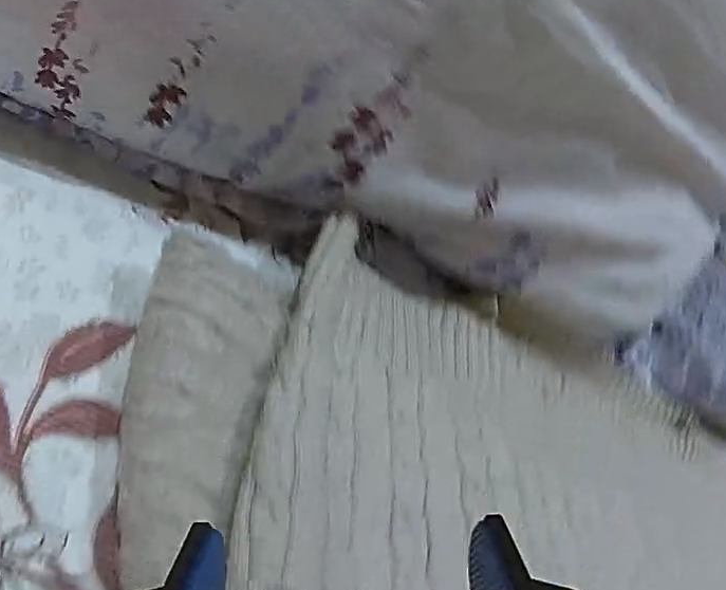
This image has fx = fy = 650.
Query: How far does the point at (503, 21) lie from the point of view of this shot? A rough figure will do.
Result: approximately 19 cm
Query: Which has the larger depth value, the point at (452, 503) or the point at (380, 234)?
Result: the point at (380, 234)
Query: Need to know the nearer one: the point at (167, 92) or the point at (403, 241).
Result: the point at (167, 92)
